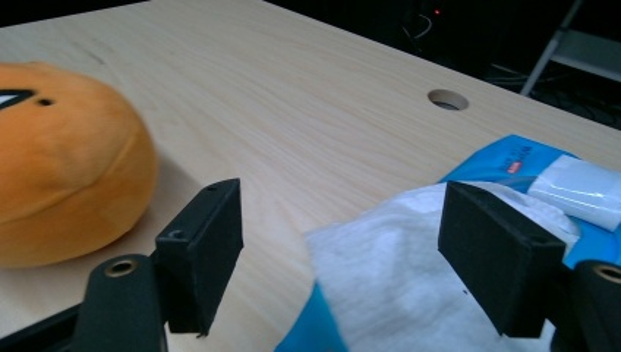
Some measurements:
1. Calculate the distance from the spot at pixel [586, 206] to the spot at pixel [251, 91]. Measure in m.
0.320m
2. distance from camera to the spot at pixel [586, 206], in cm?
14.9cm
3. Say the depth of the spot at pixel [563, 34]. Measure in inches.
62.0in
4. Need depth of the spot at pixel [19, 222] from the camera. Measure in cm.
14.6cm
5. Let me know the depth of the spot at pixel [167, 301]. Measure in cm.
7.1cm
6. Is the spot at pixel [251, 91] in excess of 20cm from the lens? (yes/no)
yes
